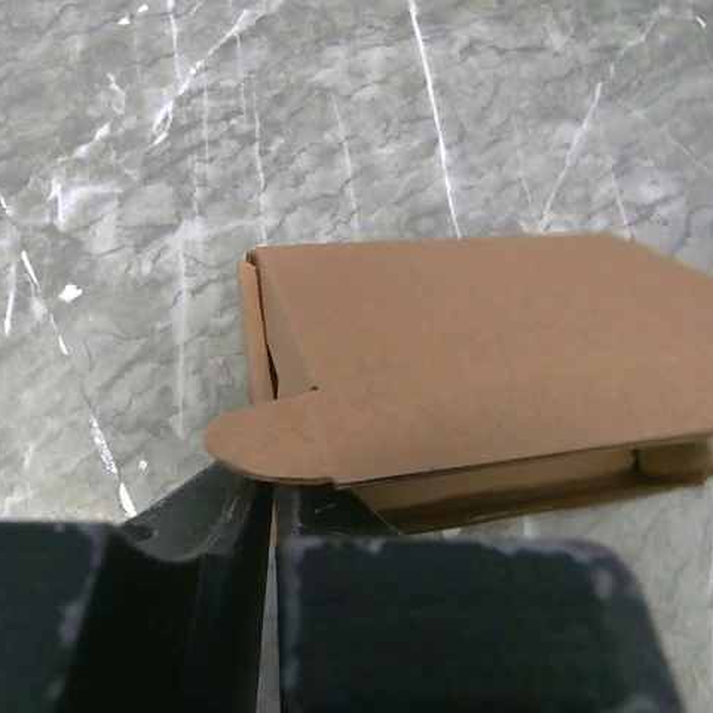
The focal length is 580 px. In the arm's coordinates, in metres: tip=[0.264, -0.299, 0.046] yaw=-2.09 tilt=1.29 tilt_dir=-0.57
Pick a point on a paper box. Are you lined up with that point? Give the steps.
Paper box: at (482, 358)
Spot straight below the gripper: (278, 429)
Offset right in the image ~ 0.036 m
Offset up in the image ~ 0.004 m
Image right, in the arm's axes = (cos(yaw), sin(yaw)) = (cos(-2.09), sin(-2.09)) = (-0.496, -0.868)
Image up, in the arm's axes = (-sin(yaw), cos(yaw)) = (0.868, -0.496)
Move = offset right * image right + offset up * image up = 0.036 * (-0.496, -0.868) + 0.004 * (0.868, -0.496) = (-0.014, -0.033) m
Goal = tip + move = (0.264, -0.299) + (-0.014, -0.033) = (0.250, -0.332) m
Distance to move = sqrt((-0.014)**2 + (-0.033)**2) = 0.036 m
Lined up (within 0.02 m)? 0.036 >= 0.02, so no
